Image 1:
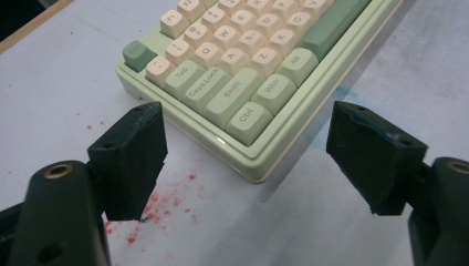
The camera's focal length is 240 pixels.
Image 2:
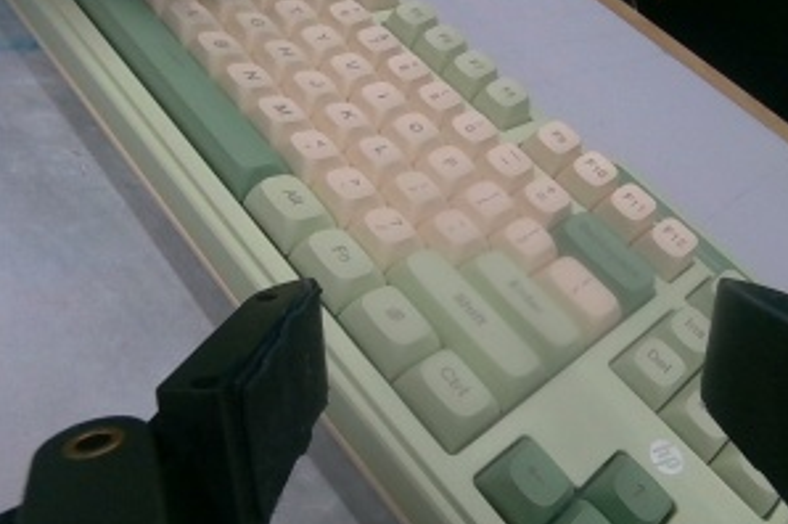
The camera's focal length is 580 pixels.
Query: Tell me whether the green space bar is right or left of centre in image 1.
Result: right
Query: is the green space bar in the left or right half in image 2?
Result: left
